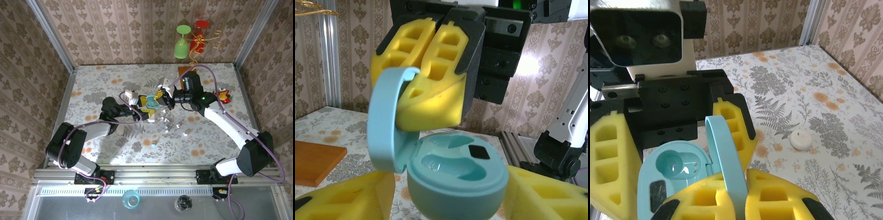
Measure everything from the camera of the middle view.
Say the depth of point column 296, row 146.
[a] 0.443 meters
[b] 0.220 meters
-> [a]
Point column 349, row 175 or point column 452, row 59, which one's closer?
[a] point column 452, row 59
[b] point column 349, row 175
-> [a]
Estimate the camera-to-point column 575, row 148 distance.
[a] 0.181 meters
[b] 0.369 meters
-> [b]
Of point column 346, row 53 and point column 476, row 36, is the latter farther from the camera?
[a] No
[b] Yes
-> [a]
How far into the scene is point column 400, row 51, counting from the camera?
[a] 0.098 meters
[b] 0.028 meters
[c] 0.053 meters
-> [a]
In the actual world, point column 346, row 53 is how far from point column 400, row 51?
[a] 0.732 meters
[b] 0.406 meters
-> [a]
